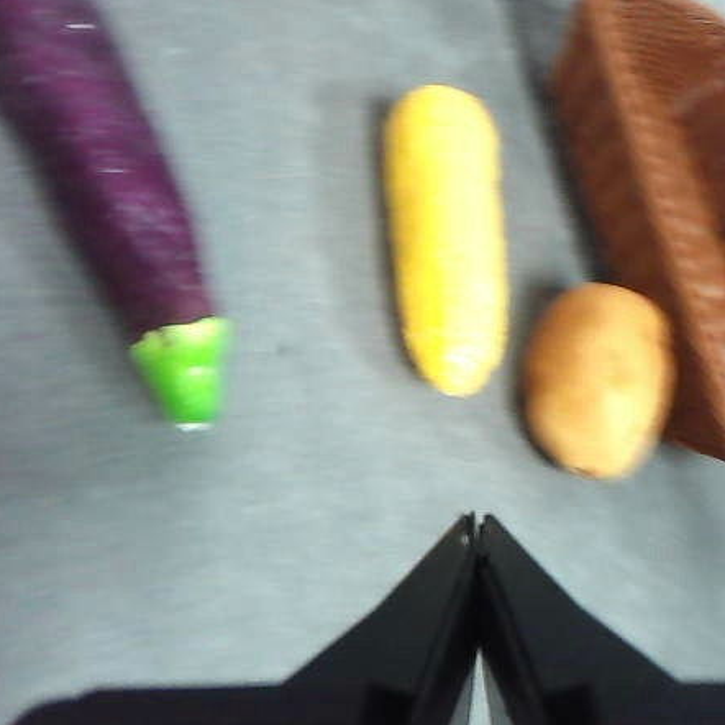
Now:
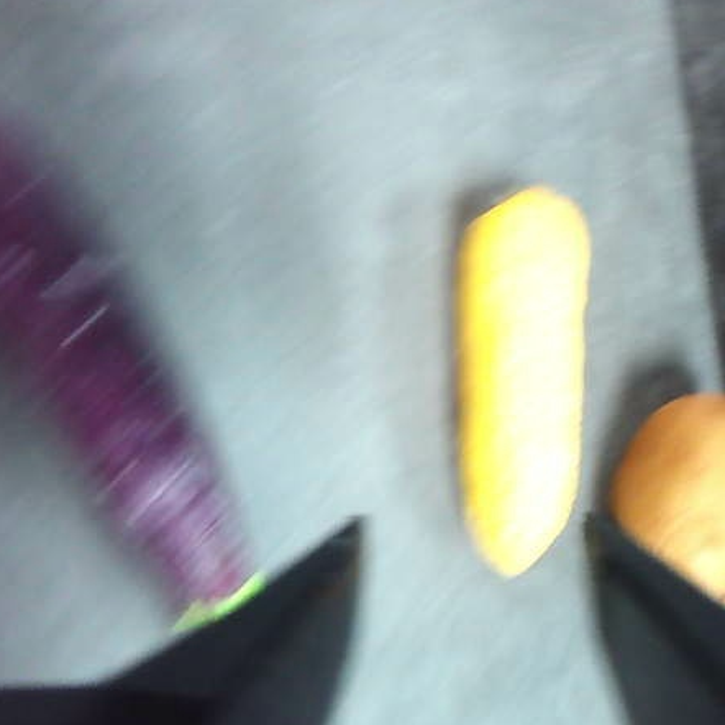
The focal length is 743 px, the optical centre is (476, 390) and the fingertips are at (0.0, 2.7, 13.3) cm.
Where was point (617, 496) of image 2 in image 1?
[529, 363]
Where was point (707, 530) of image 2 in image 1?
[613, 370]
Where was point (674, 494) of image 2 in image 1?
[581, 344]
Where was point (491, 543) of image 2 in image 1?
[435, 361]
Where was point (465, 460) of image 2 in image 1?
[403, 292]
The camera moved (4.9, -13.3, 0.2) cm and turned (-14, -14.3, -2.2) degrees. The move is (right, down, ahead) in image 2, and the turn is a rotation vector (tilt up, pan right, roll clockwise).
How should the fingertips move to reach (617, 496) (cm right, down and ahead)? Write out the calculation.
In image 1: (529, 363)
Lens distortion: small
Corrected for the turn = (529, 363) rotated by (14, 14.3, 2.2) degrees = (735, 174)
Disparity in y = 174 - 496 = -322 px
Pixels from centre = 174 - 390 = -216 px
Depth = (focal length × move down - pixels from centre × move ahead) / disparity = (743 × (-13.3) - (-216) × 0.2) / (-322) = (-9881.9 - (-43.2)) / (-322) = -9838.7 / (-322) = 30.6 cm
Right of the camera = (x - centre x) × depth / focal length = (617 - 476) × 30.6 / 743 = 5.8 cm
Down from the camera = (y - centre y) × depth / focal length = (496 - 390) × 30.6 / 743 = 4.4 cm
Offset = (right, down, depth) - fingertips = (5.8, 4.4, 30.6) - (0.0, 2.7, 13.3) = (5.8, 1.7, 17.3) cm
Between the fingers? no
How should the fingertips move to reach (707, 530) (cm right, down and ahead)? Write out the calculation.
In image 1: (613, 370)
Lens distortion: small
Corrected for the turn = (613, 370) rotated by (14, 14.3, 2.2) degrees = (834, 183)
Disparity in y = 183 - 530 = -347 px
Pixels from centre = 183 - 390 = -207 px
Depth = (focal length × move down - pixels from centre × move ahead) / disparity = (743 × (-13.3) - (-207) × 0.2) / (-347) = (-9881.9 - (-41.4)) / (-347) = -9840.5 / (-347) = 28.4 cm
Right of the camera = (x - centre x) × depth / focal length = (707 - 476) × 28.4 / 743 = 8.8 cm
Down from the camera = (y - centre y) × depth / focal length = (530 - 390) × 28.4 / 743 = 5.4 cm
Offset = (right, down, depth) - fingertips = (8.8, 5.4, 28.4) - (0.0, 2.7, 13.3) = (8.8, 2.7, 15.1) cm
Between the fingers? no
